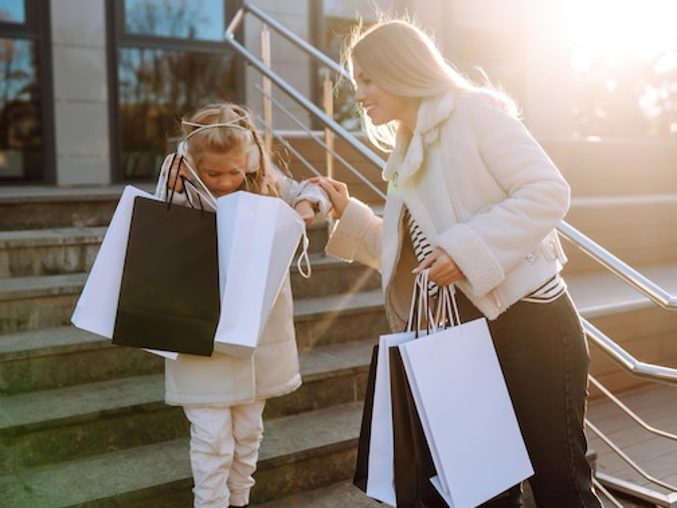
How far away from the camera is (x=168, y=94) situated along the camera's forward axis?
573 cm

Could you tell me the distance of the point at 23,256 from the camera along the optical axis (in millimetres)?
3212

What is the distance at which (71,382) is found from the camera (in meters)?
2.71

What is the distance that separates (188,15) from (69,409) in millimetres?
4147

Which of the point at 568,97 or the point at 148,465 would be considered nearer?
the point at 148,465

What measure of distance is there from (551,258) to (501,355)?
0.27m

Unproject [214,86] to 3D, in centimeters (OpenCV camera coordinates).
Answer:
(-105, -142, 592)

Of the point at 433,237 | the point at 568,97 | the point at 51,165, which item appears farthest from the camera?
the point at 568,97

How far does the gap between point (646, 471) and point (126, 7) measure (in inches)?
189

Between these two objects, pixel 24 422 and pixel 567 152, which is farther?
pixel 567 152

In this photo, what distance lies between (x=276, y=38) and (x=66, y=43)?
71.1 inches

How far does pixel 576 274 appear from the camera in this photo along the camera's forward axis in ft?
16.4

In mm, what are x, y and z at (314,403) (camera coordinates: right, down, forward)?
(-98, 621, 2900)

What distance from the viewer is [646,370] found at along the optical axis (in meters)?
2.22

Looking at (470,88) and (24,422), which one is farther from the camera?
(24,422)

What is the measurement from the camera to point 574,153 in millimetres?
6925

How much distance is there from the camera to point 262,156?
211 centimetres

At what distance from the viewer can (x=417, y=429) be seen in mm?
1556

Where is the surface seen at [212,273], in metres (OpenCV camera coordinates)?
(-0.34, 0.05, 1.89)

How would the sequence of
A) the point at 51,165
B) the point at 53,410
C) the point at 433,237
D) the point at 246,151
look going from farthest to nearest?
the point at 51,165 > the point at 53,410 > the point at 246,151 > the point at 433,237

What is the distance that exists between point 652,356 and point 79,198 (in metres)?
3.44

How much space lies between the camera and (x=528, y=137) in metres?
1.65

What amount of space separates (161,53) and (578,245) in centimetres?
419
